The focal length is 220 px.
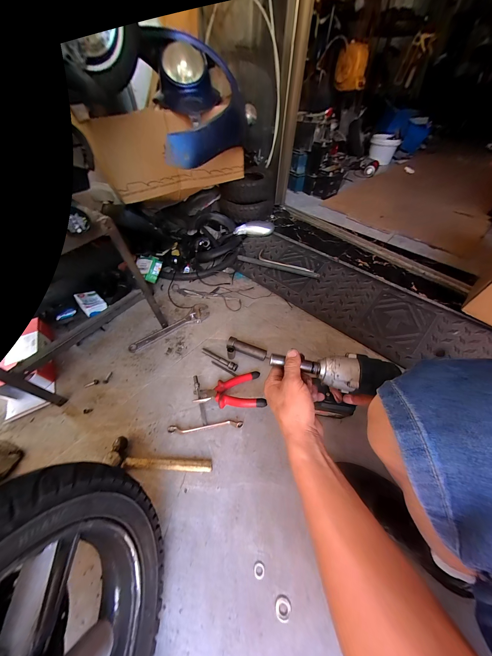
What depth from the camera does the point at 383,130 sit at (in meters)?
1.81

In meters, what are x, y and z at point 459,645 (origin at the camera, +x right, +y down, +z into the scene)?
(0.149, 0.223, 0.152)

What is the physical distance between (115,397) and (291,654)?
59.3 cm

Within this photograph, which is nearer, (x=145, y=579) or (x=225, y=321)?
(x=145, y=579)

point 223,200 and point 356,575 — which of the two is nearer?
point 356,575

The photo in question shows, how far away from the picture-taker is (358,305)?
0.77m

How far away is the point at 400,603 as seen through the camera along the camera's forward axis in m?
0.16

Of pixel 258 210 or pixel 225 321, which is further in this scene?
pixel 258 210

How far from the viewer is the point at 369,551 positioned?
0.19 meters

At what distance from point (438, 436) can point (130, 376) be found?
682 millimetres

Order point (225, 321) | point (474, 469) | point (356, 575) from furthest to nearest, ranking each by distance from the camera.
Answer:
point (225, 321) > point (356, 575) > point (474, 469)

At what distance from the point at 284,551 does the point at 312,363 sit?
14.59 inches

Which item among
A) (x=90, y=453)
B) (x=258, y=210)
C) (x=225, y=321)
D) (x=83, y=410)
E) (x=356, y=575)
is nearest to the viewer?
(x=356, y=575)

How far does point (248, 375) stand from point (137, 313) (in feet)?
1.58

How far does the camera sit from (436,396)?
0.16 metres

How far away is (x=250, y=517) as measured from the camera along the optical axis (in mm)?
443

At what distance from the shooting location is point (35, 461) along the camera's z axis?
1.652ft

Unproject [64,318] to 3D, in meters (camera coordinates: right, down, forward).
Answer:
(-0.625, -0.031, 0.746)

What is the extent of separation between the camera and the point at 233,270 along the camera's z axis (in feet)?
3.14

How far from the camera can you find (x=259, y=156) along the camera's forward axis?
1066 millimetres

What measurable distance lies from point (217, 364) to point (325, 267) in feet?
1.88

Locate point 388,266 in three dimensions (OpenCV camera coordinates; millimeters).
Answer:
(566, -242, 857)

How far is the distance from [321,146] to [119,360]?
1.43 meters
